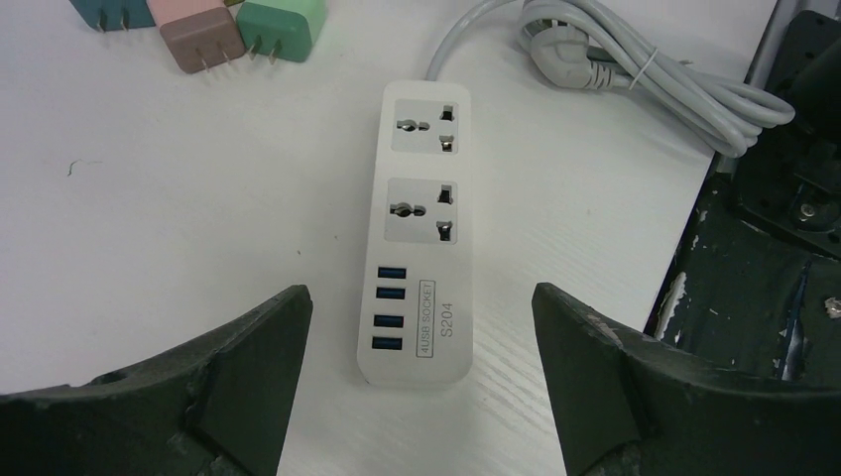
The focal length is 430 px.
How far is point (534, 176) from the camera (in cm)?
25.3
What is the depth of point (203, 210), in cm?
22.9
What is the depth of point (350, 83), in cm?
27.0
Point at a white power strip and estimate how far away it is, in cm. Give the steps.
Pixel: (416, 322)
Edge pixels: (369, 234), (471, 234)
Size in pixels = 471 - 369 = 102 px
Physical size ~ 4.7 cm
Depth = focal length * physical size / size in pixels = 430 * 4.7 / 102 = 19.8 cm
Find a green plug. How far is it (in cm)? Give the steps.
Pixel: (282, 24)
Edge pixels: (241, 31), (319, 31)
Size in pixels = 319 - 241 = 78 px
Physical size ~ 4.7 cm
Depth = focal length * physical size / size in pixels = 430 * 4.7 / 78 = 25.9 cm
